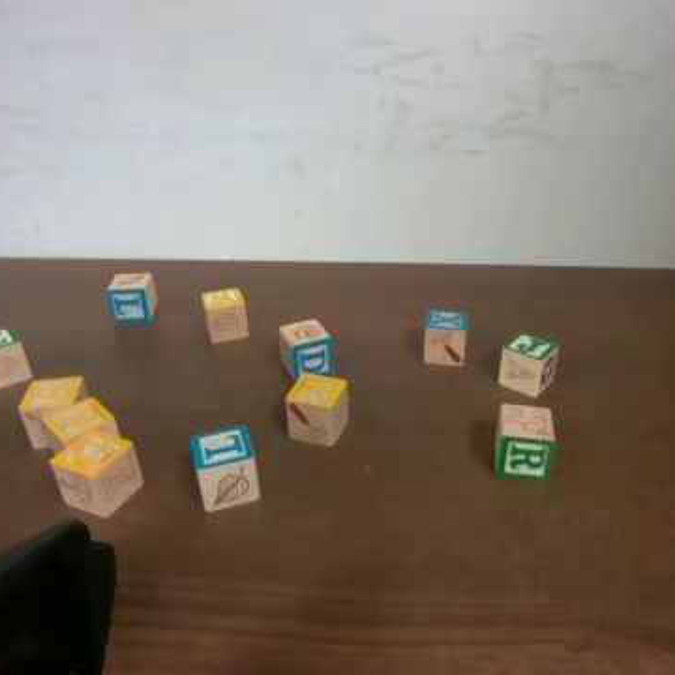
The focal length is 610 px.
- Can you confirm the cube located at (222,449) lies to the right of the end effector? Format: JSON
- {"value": false}
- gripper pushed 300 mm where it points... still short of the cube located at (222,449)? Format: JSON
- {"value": false}
